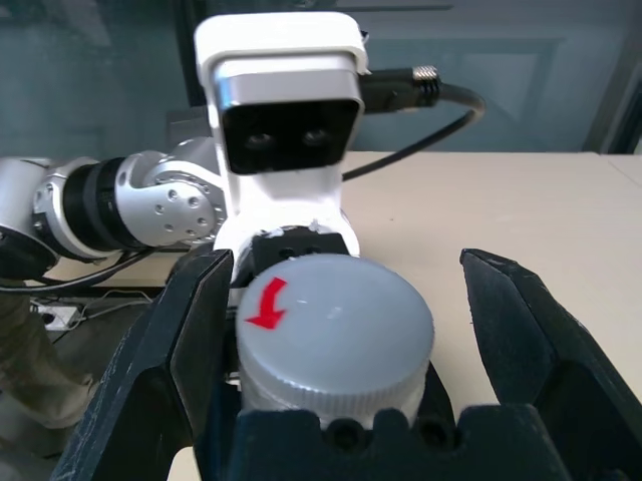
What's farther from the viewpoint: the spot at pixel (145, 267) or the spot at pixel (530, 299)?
spot at pixel (145, 267)
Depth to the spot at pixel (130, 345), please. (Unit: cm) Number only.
7.7
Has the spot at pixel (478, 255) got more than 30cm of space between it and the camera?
no
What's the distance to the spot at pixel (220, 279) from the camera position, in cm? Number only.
11.2
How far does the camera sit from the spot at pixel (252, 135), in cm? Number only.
11.2
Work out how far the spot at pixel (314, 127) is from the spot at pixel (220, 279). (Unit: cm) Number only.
5.1
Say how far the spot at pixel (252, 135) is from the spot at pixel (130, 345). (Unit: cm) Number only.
6.4
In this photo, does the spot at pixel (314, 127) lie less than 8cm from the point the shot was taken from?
no
